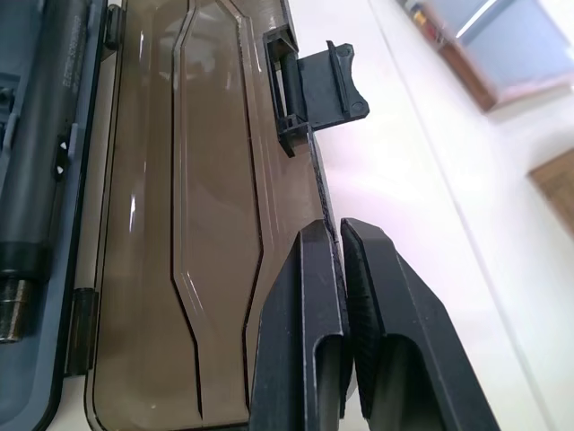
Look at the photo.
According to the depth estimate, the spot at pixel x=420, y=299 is 2.5 in from the camera.
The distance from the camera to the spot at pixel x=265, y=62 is 5.4 in.
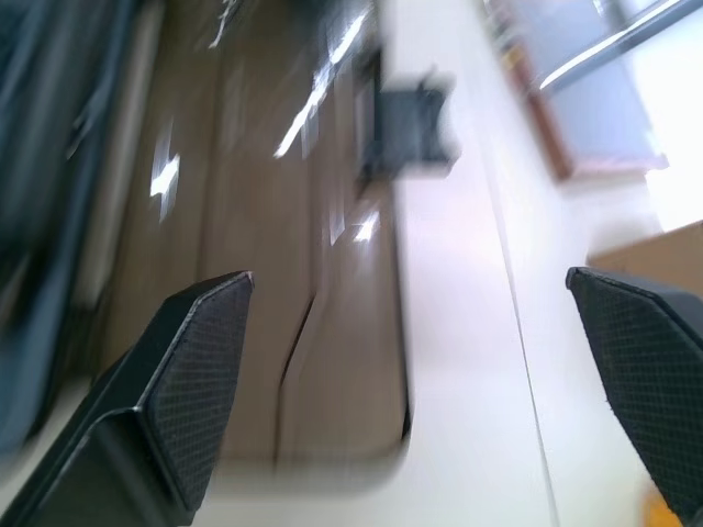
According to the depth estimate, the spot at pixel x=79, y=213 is 4.5 in from the camera.
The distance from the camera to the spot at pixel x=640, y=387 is 2.9 in.
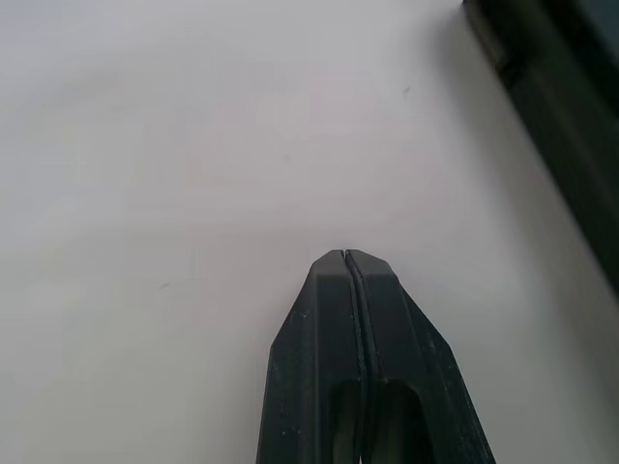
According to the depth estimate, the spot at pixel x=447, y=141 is 4.2 in from the camera.
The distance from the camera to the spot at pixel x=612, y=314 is 3.4 in.
